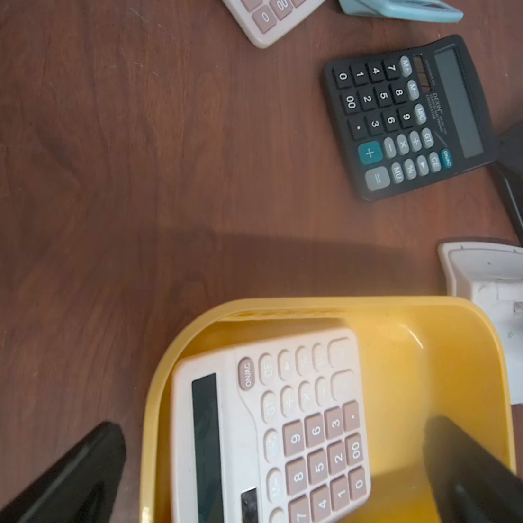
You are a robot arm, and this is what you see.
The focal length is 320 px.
Query: Raising the minimum range of a depth filter until one of the white calculator seen at (269, 462) or the black calculator seen at (405, 99) is dropped, which goes first?
Result: The white calculator
Query: Suppose the white calculator seen at (269, 462) is dragged straight away from the black calculator seen at (405, 99). Which way does it move in the camera's view, left or right?
Result: Left
Query: A rope from the camera is just long enough to reach the black calculator seen at (405, 99). Would it reach the white calculator seen at (269, 462) too?
Result: Yes
Query: Pushing the black calculator seen at (405, 99) from its left side in the image, would it travel toward the edge or the middle of the photo?
Result: The edge
Query: If a level laser beam moves upward across the image from its bottom, which of the black calculator seen at (405, 99) or the white calculator seen at (269, 462) does it cross first?
Result: The white calculator
